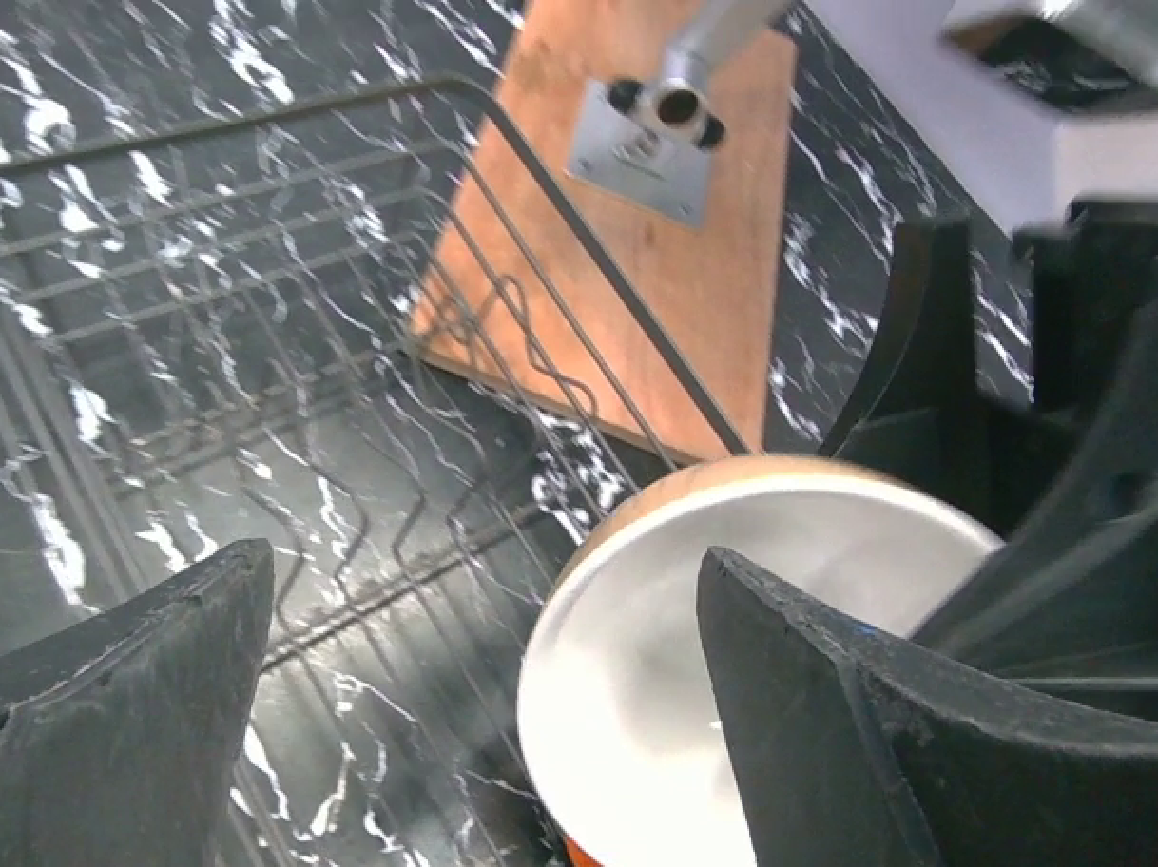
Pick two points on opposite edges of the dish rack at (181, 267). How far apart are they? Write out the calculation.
True size ≈ 31.9 cm
Edges: (64, 587), (665, 451)
Size in the image = √((665 - 64)² + (587 - 451)²) = 616 px
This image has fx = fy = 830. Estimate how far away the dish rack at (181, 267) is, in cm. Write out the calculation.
Distance = focal length · true size / size in the image = 830 · 31.9 / 616 = 43.0 cm
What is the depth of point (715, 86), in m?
0.632
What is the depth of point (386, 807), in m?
0.357
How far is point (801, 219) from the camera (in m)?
0.621
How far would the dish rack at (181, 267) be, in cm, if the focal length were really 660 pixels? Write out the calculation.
Distance = focal length · true size / size in the image = 660 · 31.9 / 616 = 34.2 cm
